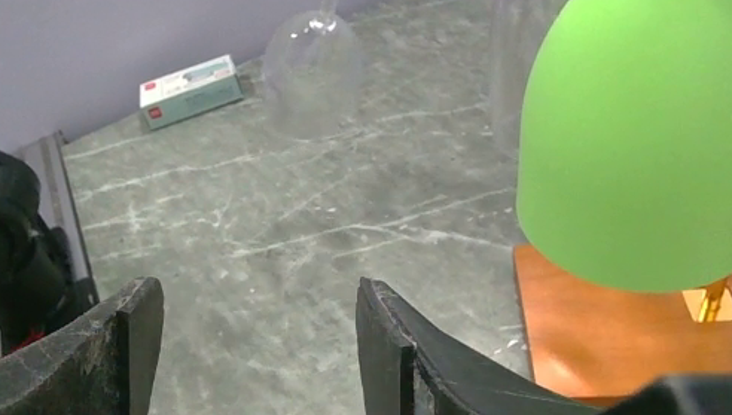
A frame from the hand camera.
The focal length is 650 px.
Work out which of the surface at (37, 124) and the surface at (61, 290) is closer to the camera.
=> surface at (61, 290)
Work out which of the surface at (259, 225) and the surface at (73, 342) is closer to the camera.
=> surface at (73, 342)
Work out which of the surface at (664, 73) and the surface at (700, 310) is closer to the camera.
=> surface at (664, 73)
What's the depth to the surface at (267, 341)? Give it in centimetres.
=> 46.2
